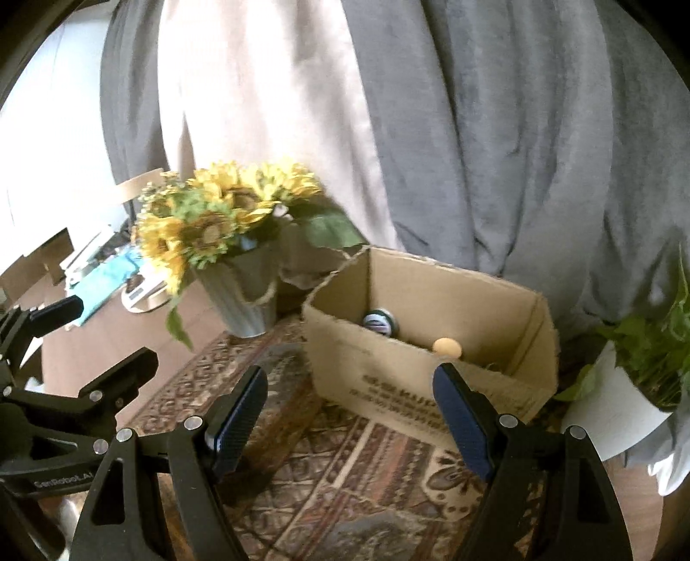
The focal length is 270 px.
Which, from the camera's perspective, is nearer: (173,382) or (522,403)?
(522,403)

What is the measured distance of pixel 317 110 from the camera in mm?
294

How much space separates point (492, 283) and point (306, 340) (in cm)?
21.3

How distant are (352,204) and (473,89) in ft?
0.771

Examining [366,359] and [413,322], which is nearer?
[366,359]

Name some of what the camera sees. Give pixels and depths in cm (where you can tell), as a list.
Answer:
- cardboard box [431,380]
- patterned rug [345,466]: 24.7 cm
- can [378,323]: 36.3 cm
- pale ball [447,348]: 32.5 cm

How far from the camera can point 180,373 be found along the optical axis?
343 mm

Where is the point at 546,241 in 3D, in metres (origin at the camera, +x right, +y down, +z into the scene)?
(0.216, -0.059, 0.227)

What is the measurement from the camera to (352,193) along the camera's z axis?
0.365m

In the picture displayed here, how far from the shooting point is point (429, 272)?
0.308m

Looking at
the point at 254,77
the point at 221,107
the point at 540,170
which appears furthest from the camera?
the point at 221,107

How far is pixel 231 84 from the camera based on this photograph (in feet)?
1.009

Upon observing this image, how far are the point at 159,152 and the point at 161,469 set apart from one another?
2.528 feet

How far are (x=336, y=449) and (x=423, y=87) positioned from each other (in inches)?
15.96

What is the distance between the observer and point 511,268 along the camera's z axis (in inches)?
11.73

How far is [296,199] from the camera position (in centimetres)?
31.6

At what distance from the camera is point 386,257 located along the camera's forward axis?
327 millimetres

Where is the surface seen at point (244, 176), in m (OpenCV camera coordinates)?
(-0.136, -0.156, 0.302)
